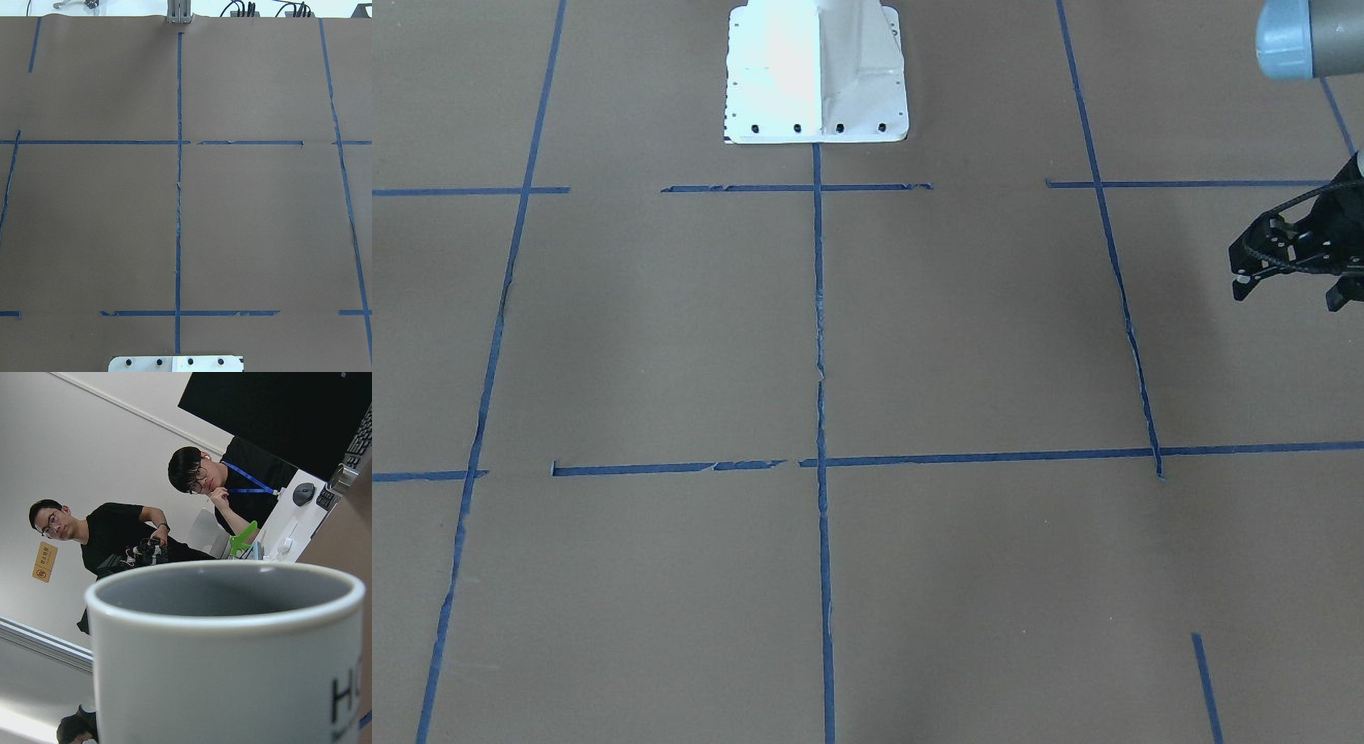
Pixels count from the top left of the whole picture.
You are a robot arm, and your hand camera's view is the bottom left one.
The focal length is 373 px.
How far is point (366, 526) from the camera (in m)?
0.581
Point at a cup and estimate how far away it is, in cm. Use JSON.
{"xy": [230, 670], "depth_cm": 8.6}
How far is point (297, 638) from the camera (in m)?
0.088
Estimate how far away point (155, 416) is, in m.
2.542
